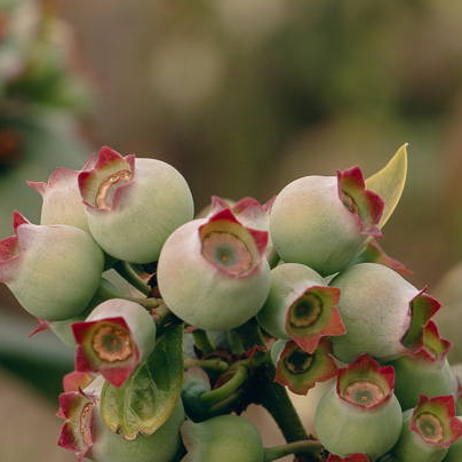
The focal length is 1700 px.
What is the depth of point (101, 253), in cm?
16.7
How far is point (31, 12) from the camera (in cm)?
29.2
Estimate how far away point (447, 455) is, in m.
0.172
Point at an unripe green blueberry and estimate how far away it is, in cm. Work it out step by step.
Position in the image: (112, 444)
Endpoints: (58, 416), (173, 459)
Apparent span = √((173 − 58)² + (459 − 416)²) = 123 px
True span ≈ 1.2 cm
Distance from the camera = focal length × true span / apparent span = 1700 × 1.2 / 123 = 16.6 cm
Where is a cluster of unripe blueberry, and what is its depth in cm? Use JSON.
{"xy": [240, 353], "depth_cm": 17.2}
